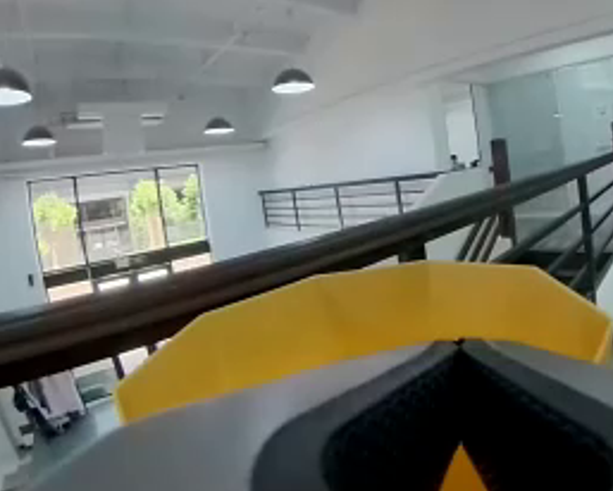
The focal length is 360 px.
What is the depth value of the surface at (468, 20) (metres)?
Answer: About 3.2m.
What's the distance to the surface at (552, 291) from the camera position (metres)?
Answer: About 0.2m.
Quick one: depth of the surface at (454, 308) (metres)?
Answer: About 0.2m.
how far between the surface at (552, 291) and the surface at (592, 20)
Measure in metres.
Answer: About 3.9m.
